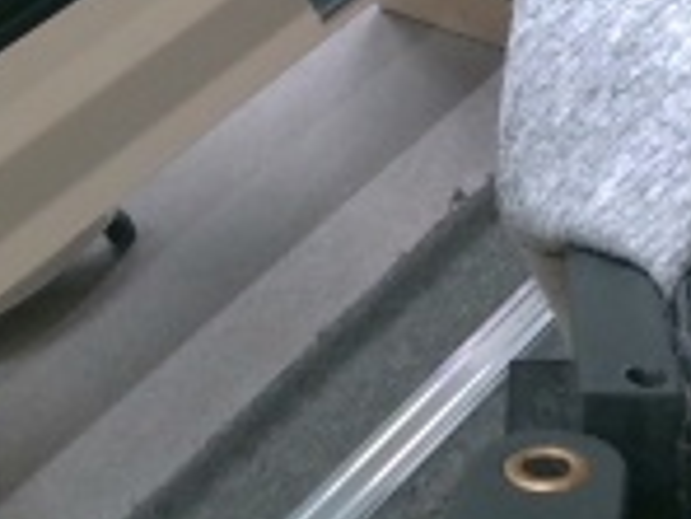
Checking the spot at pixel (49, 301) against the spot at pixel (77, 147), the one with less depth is the spot at pixel (77, 147).
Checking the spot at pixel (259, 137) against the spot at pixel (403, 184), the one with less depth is the spot at pixel (403, 184).
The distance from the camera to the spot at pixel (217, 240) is 1.76m.
